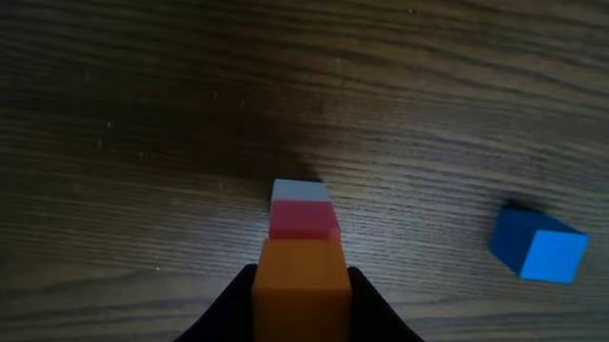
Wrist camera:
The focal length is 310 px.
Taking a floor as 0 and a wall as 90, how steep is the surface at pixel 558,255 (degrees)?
2°
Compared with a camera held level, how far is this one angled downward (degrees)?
75°
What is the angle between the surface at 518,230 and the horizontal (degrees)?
88°
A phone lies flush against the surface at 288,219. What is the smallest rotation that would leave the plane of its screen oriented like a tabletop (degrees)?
86°
